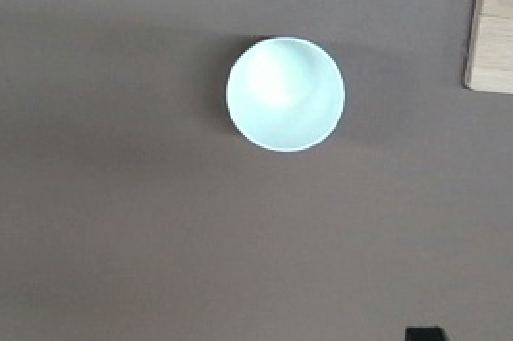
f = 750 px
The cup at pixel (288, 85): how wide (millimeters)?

roughly 79 millimeters

